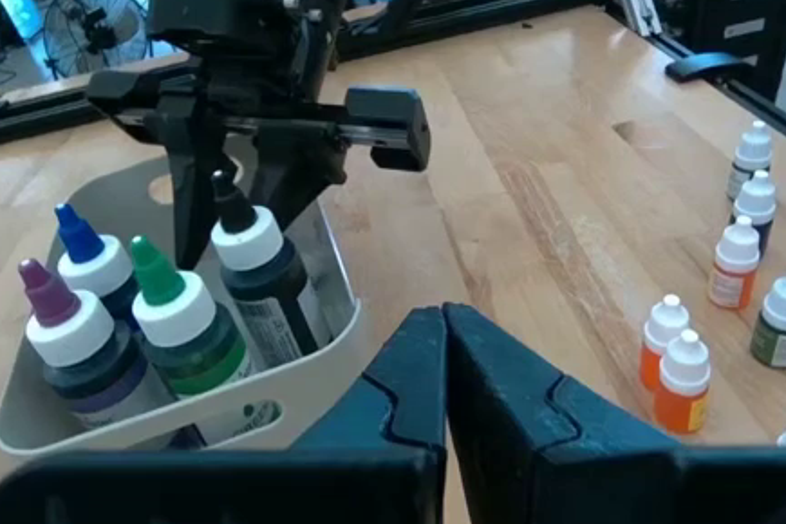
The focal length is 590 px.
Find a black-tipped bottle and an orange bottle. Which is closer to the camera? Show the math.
Black-tipped bottle: at (262, 268), depth ≈ 25.1 cm
Orange bottle: at (685, 367), depth ≈ 22.2 cm
Comparison: 22.2 < 25.1
Answer: orange bottle
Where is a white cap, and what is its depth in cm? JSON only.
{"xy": [71, 340], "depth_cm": 21.8}
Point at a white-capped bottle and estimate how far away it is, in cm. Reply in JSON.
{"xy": [752, 150], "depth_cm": 31.9}
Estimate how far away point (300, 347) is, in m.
0.266
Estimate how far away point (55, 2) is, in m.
3.268
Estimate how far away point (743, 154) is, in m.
0.323
